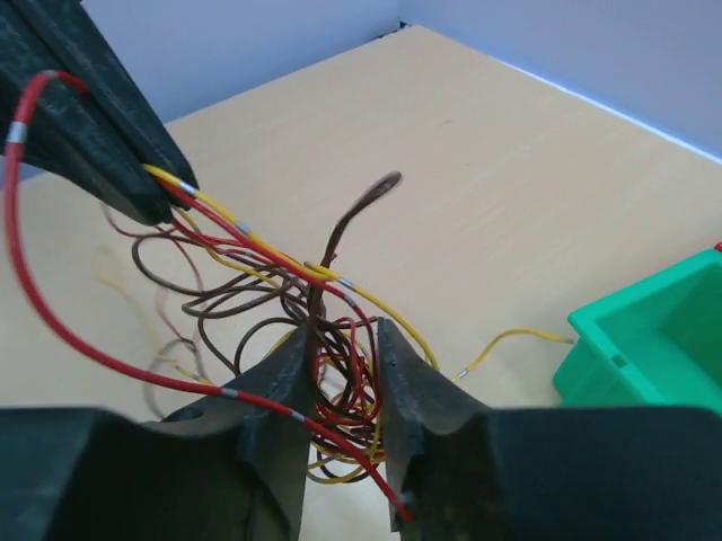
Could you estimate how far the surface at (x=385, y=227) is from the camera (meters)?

roughly 0.412 meters

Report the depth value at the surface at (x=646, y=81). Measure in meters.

roughly 0.476 meters

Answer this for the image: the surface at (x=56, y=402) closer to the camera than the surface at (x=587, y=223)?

yes

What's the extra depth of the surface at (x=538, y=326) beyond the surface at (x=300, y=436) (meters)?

roughly 0.237 meters

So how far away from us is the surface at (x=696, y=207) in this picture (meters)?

roughly 0.415 meters

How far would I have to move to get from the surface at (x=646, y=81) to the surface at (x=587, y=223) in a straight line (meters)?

roughly 0.203 meters

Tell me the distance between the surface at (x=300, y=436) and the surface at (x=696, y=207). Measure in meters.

roughly 0.464 meters

